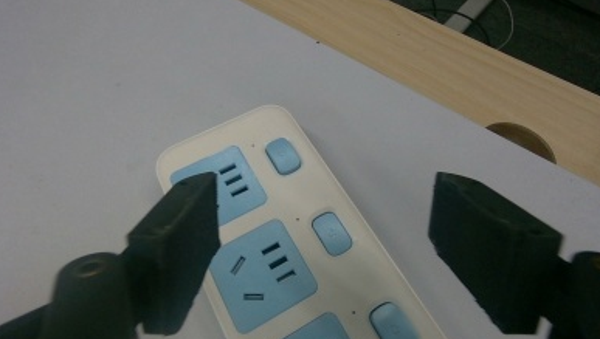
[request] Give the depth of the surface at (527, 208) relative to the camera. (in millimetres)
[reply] 178 millimetres
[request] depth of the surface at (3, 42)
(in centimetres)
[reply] 23.5 centimetres
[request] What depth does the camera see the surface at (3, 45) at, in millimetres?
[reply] 234 millimetres
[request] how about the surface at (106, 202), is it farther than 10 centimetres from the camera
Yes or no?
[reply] yes
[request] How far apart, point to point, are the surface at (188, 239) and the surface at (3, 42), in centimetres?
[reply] 26.6 centimetres
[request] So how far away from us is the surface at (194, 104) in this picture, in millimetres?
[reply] 209 millimetres
